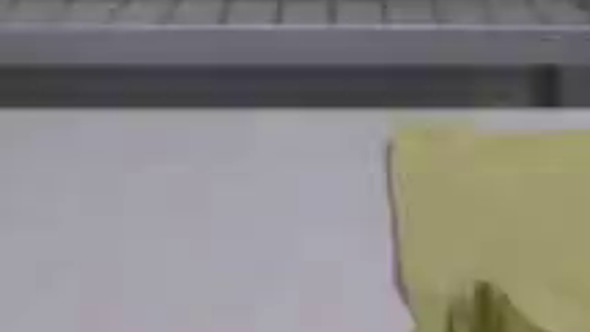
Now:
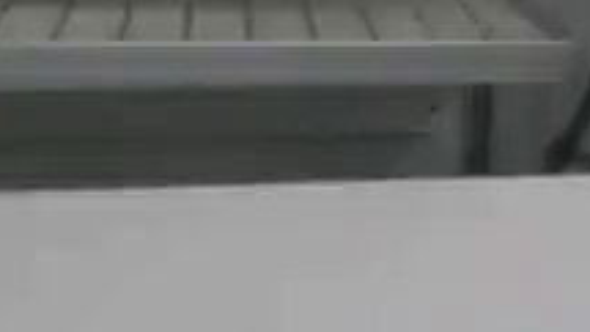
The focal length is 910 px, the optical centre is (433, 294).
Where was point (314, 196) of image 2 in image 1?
[361, 117]
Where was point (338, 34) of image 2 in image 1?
[411, 20]
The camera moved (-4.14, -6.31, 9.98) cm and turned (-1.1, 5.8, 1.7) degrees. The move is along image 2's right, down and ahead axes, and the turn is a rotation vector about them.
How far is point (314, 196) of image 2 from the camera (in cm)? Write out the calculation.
In image 1: (361, 117)
Lens distortion: small
With the camera's turn undone = (361, 117) rotated by (1.1, -5.8, -1.7) degrees = (261, 100)
Disparity in y = 100 - 196 = -96 px
Pixels from centre = 100 - 294 = -194 px
Depth = (focal length × move down - pixels from centre × move ahead) / disparity = (910 × (-6.31) - (-194) × 9.98) / (-96) = (-5742.1 - (-1936.12)) / (-96) = -3805.98 / (-96) = 39.6 cm
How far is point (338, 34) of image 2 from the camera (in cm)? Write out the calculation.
In image 1: (411, 20)
Lens distortion: small
With the camera's turn undone = (411, 20) rotated by (1.1, -5.8, -1.7) degrees = (309, 1)
Disparity in y = 1 - 34 = -33 px
Pixels from centre = 1 - 294 = -293 px
Depth = (focal length × move down - pixels from centre × move ahead) / disparity = (910 × (-6.31) - (-293) × 9.98) / (-33) = (-5742.1 - (-2924.14)) / (-33) = -2817.96 / (-33) = 85.4 cm
